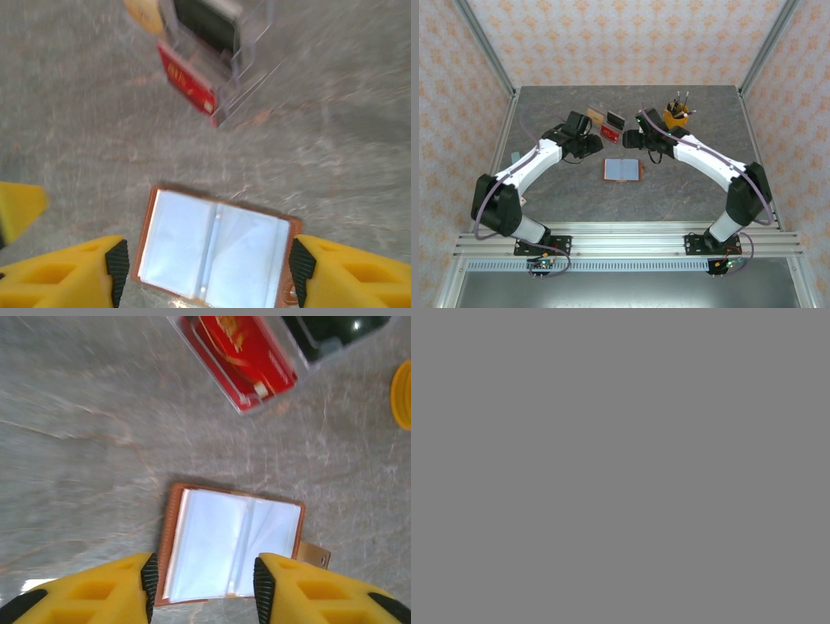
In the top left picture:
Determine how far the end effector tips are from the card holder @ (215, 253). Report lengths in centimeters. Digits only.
16.2
